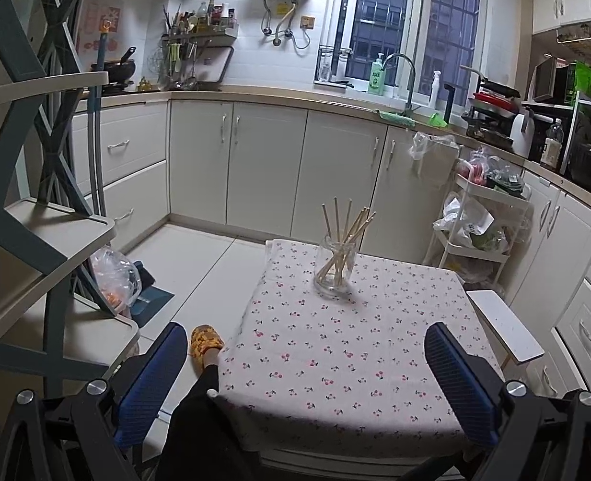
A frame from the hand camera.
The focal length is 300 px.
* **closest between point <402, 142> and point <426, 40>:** Point <402, 142>.
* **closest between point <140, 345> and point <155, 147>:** Point <140, 345>.
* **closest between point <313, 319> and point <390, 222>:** Point <313, 319>.
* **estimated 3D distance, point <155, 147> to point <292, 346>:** 1.39 metres.
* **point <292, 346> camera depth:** 0.50 metres.
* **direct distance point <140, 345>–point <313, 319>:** 0.76 metres.
